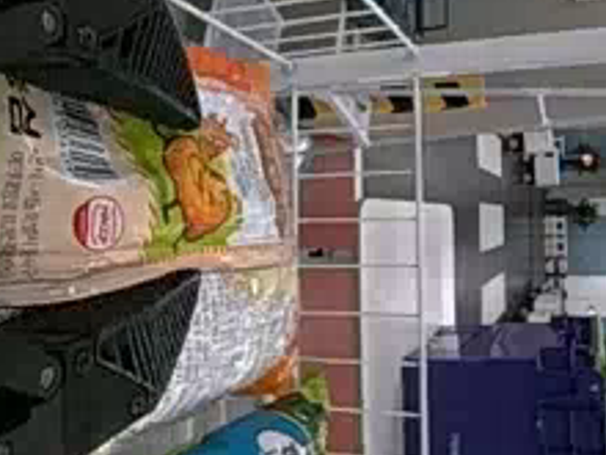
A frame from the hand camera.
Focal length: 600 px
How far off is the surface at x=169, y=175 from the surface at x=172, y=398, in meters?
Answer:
I'd say 0.077 meters.
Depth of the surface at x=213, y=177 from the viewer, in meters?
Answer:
It's roughly 0.203 meters from the lens.
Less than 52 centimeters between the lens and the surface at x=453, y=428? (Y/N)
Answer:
N
